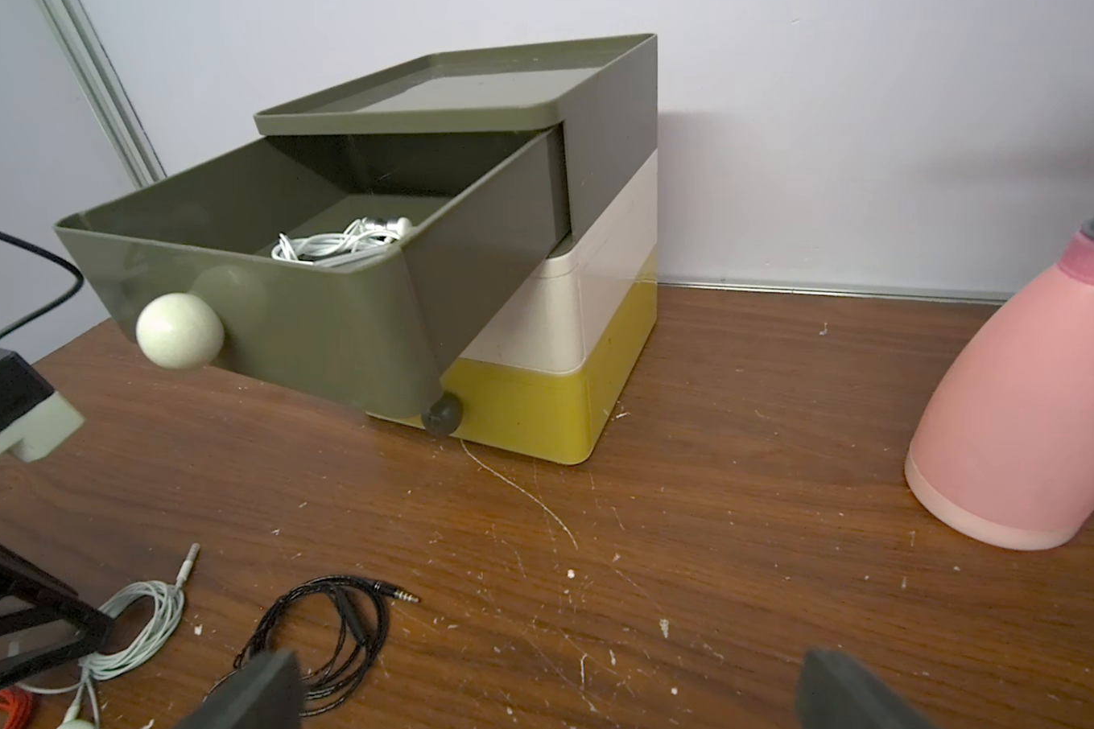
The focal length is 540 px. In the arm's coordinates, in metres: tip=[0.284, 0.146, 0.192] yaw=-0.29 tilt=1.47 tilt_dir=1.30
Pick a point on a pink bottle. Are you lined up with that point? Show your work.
Pink bottle: pixel (1031, 416)
Going straight down, the gripper lands: below the picture
Offset right in the picture ≈ 0.223 m
Offset up in the picture ≈ 0.156 m
Picture right, in the arm's axes = (cos(yaw), sin(yaw)) = (cos(-0.29), sin(-0.29)) = (0.958, -0.286)
Picture up, in the arm's axes = (-sin(yaw), cos(yaw)) = (0.286, 0.958)
Move = offset right × picture right + offset up × picture up = 0.223 × (0.958, -0.286) + 0.156 × (0.286, 0.958) = (0.258, 0.086) m
New position = tip + move = (0.284, 0.146) + (0.258, 0.086) = (0.542, 0.232) m
Distance to move = √(0.258² + 0.086²) = 0.272 m
Lined up (within 0.02 m)? 0.272 ≥ 0.02, so no
